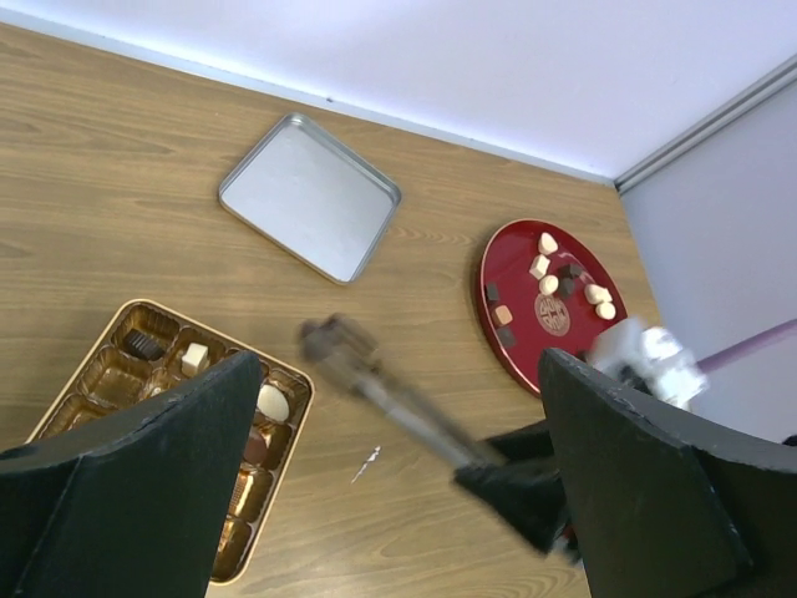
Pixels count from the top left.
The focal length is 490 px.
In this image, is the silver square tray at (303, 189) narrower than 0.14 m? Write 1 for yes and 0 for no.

0

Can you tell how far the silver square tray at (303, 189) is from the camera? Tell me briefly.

Looking through the camera, the silver square tray at (303, 189) is about 0.603 m away.

